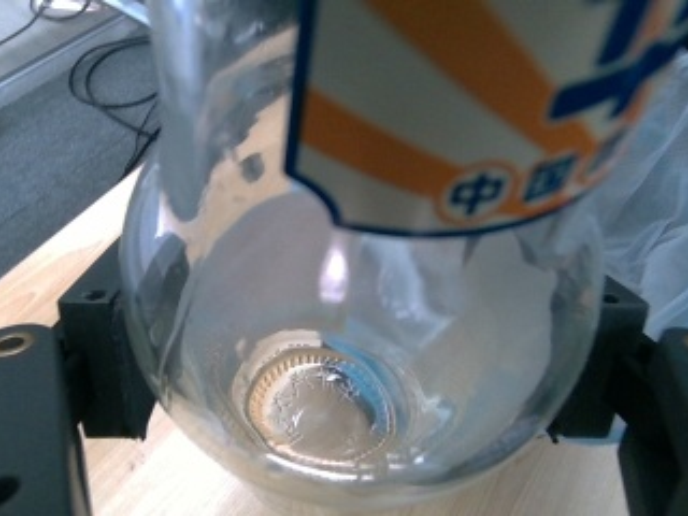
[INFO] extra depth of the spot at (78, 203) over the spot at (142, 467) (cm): 90.0
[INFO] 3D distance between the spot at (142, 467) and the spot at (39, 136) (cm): 141.6
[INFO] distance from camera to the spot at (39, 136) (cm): 139.5
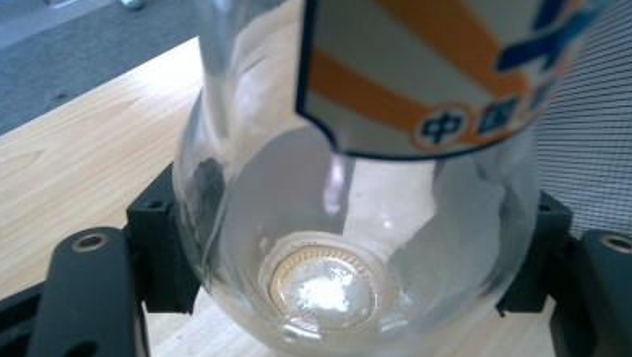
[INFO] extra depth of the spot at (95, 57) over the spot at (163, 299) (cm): 115.1
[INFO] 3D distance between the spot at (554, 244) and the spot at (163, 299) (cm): 9.2
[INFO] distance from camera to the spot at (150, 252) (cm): 8.0
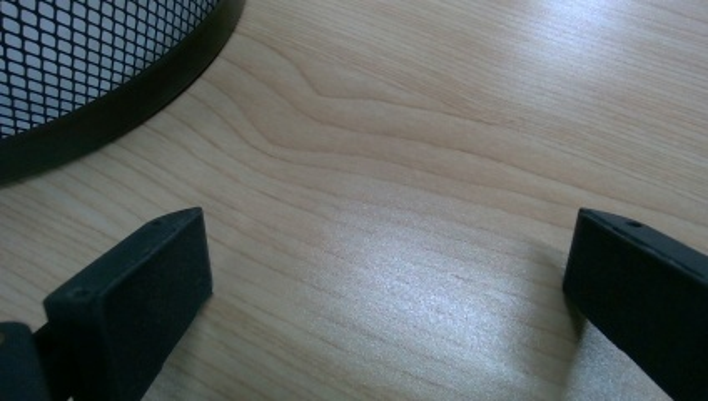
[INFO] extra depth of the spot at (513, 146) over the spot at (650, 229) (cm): 4.5
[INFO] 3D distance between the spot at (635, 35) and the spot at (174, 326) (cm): 18.4
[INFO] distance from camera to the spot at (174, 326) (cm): 7.1
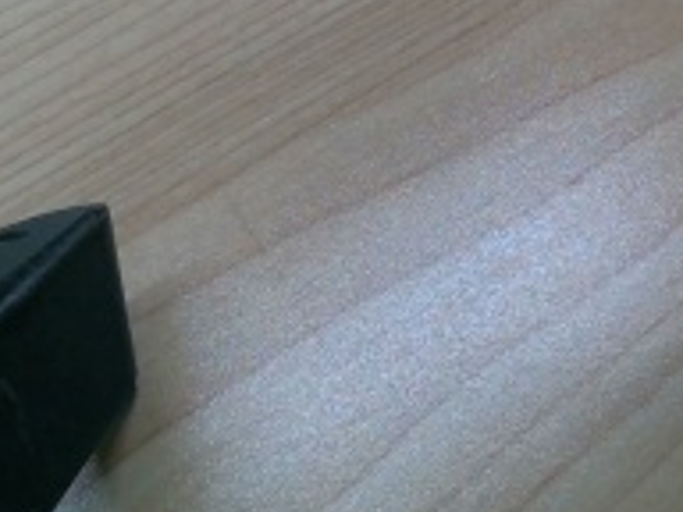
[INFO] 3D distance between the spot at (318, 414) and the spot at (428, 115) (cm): 4.5
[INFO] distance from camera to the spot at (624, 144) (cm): 10.7
